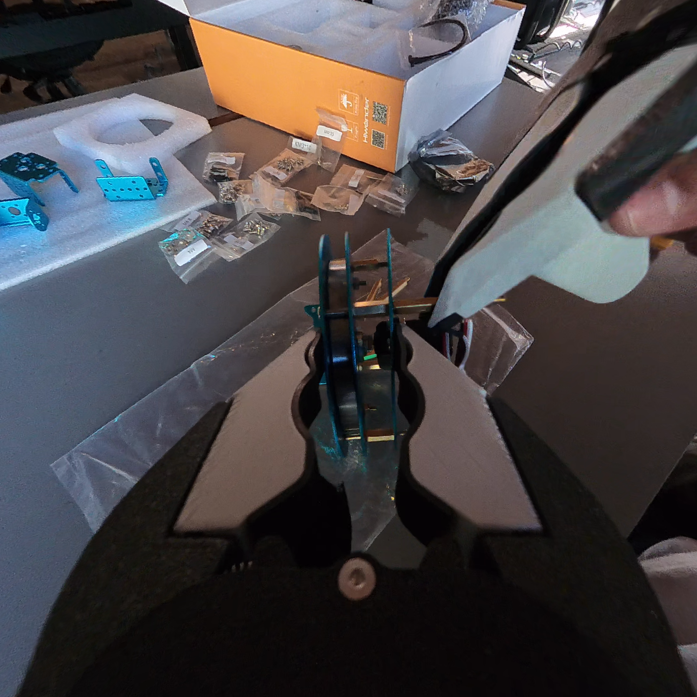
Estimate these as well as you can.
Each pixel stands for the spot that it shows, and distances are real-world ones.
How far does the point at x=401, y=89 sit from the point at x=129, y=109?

34.1cm

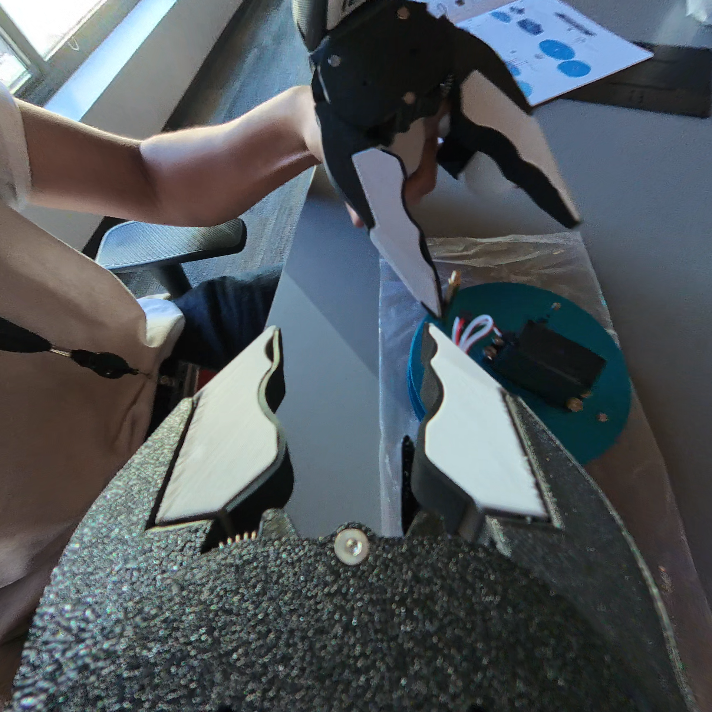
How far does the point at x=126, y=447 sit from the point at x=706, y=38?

81.1cm

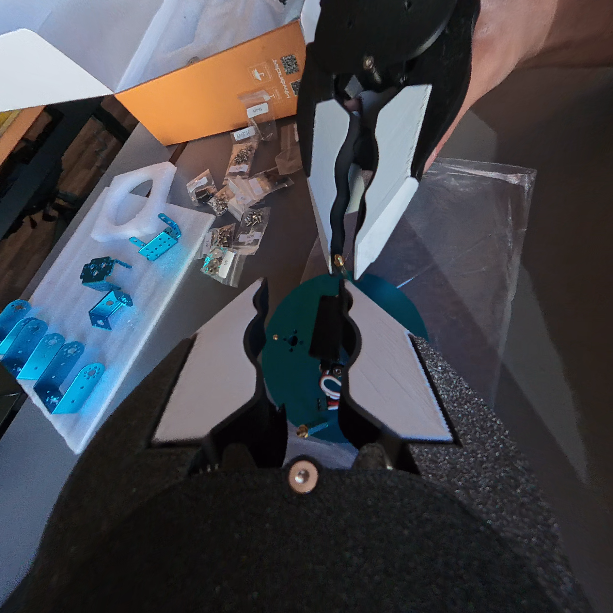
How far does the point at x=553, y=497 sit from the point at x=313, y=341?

17.2cm

